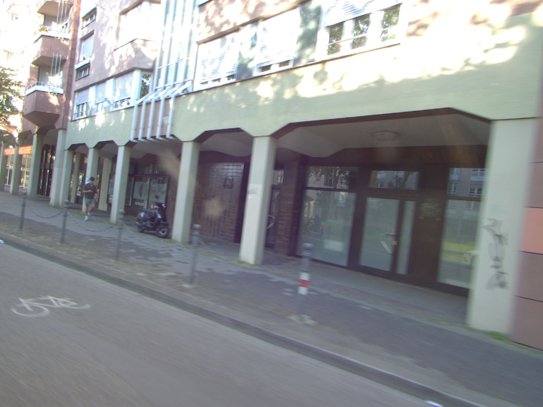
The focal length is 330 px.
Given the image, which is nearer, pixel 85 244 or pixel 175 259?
pixel 175 259

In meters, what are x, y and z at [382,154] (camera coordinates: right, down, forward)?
(2.99, -1.27, 9.30)

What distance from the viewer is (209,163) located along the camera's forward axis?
1361cm

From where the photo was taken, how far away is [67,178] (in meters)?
17.7

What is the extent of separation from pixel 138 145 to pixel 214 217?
4.33 m

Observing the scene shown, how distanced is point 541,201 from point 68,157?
1964 centimetres

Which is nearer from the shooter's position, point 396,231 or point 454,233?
point 454,233

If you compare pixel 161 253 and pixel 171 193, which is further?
pixel 171 193

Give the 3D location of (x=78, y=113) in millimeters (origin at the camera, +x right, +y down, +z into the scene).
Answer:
(-10535, -4761, 17842)

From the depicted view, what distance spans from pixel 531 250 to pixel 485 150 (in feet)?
11.9

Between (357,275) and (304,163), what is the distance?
387 centimetres

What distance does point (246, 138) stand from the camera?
33.9 ft

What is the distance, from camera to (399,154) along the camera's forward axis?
9038 mm

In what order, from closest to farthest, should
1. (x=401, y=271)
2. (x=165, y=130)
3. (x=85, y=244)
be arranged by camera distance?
(x=85, y=244)
(x=401, y=271)
(x=165, y=130)

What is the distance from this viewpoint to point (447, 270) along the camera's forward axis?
8.10 metres

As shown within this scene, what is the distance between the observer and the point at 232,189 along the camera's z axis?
1254 centimetres

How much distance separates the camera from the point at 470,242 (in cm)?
785

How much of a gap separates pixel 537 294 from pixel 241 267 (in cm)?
548

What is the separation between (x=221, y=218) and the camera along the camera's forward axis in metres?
12.8

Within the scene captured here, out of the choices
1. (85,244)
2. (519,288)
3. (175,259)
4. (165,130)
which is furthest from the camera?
(165,130)

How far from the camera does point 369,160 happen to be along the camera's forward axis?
31.2 feet

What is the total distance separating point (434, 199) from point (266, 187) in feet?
13.4

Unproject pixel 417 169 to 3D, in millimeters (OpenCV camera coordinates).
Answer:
(3663, -832, 8715)
